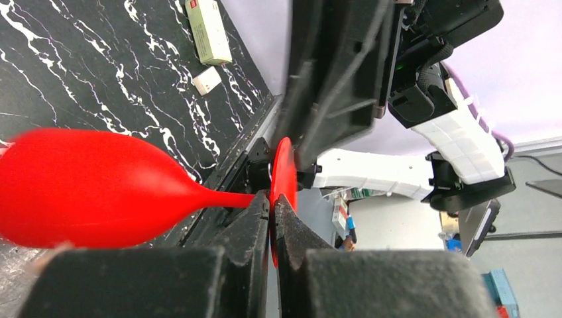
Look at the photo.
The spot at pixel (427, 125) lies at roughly 337mm from the camera.
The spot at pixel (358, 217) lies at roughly 2972mm from the camera.
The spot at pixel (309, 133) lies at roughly 171mm from the camera.
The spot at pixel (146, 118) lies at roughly 397mm from the camera.
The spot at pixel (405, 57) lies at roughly 273mm from the camera.
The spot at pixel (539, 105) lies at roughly 601mm from the camera.
